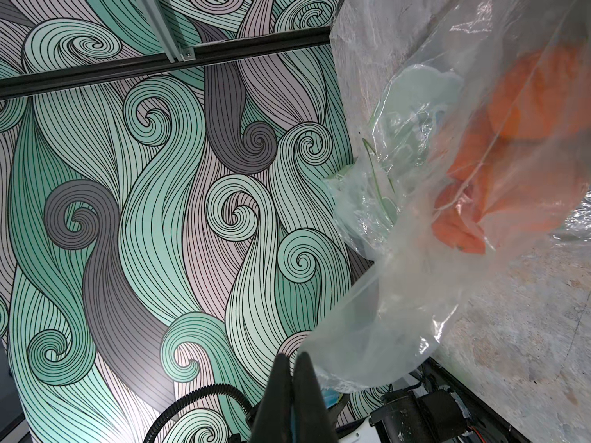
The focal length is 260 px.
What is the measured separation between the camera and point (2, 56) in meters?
0.522

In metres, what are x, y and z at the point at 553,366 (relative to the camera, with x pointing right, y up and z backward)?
(0.274, -0.144, -0.291)

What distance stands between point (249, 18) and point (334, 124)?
321 mm

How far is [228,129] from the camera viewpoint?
68.8 centimetres

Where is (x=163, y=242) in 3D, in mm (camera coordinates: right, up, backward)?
(-335, -48, -655)

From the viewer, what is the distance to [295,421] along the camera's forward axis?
0.068 metres

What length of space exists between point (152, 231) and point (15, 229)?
29.6 cm

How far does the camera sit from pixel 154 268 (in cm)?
65.2

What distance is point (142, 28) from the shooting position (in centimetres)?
56.0

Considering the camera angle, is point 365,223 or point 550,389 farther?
point 365,223

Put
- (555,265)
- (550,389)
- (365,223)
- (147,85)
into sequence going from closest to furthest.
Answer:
(555,265) → (550,389) → (365,223) → (147,85)

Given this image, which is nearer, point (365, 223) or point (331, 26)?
point (365, 223)

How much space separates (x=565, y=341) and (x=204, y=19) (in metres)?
0.778

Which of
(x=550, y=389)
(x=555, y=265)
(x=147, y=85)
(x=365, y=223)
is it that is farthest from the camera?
(x=147, y=85)

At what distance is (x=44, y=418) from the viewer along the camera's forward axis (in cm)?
60.7

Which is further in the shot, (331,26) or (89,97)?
(331,26)

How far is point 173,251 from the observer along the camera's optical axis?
2.170 feet

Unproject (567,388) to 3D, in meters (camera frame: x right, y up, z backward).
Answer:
(0.279, -0.160, -0.282)

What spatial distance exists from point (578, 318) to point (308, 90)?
2.221 feet

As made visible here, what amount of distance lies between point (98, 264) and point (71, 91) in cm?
39.1

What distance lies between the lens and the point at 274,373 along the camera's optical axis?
82mm

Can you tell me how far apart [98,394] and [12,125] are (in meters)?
0.624

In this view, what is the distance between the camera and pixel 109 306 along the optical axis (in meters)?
0.631
